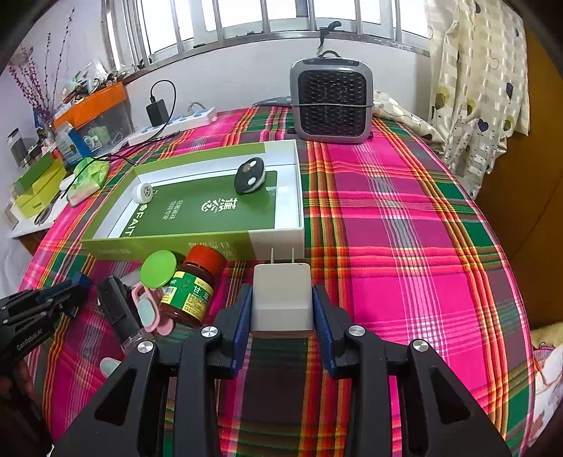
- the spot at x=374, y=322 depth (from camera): 12.7 cm
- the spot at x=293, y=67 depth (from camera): 22.9 cm
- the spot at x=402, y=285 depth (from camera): 14.1 cm
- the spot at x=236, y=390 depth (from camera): 10.6 cm
